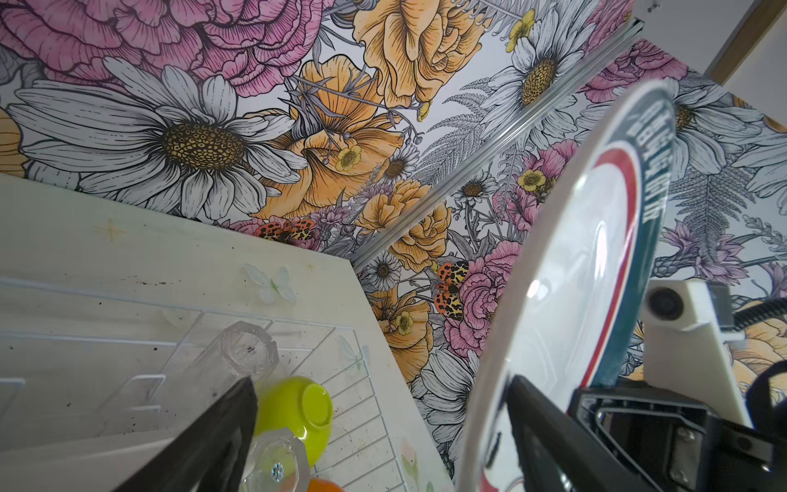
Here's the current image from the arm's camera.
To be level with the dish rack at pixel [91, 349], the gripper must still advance 147 millimeters.
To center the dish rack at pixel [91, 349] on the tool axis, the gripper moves 297 millimeters left and 136 millimeters down.
